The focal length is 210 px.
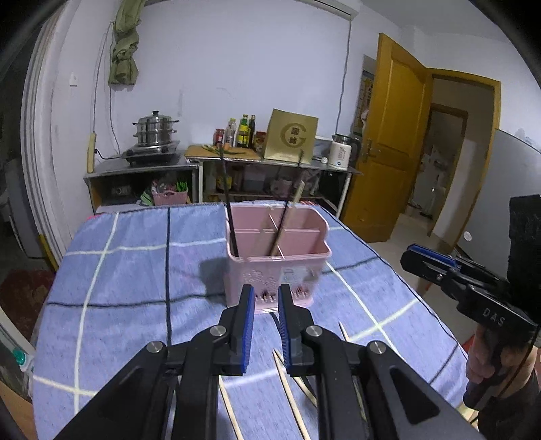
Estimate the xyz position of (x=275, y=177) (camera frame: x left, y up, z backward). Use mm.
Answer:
(-61, 482, -1645)

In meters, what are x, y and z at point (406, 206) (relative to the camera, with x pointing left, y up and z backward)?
(-2.379, 0.528, -2.988)

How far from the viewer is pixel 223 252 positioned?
0.43 metres

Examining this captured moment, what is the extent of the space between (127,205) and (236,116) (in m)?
0.99

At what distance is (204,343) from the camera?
7.1 centimetres

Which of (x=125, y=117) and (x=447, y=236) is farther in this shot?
(x=447, y=236)

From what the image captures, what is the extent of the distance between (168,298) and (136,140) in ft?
4.90

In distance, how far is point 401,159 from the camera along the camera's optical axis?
1.51m

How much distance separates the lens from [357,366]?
0.06 meters

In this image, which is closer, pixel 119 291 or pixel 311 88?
pixel 119 291

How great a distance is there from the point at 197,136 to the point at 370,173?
1377 mm

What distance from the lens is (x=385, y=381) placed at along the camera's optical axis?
0.04 metres

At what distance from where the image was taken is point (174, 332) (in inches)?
10.01

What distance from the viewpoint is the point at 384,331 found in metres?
0.30

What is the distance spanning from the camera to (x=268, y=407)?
18.8 cm

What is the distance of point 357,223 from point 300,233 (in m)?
1.61

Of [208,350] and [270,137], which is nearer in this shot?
[208,350]
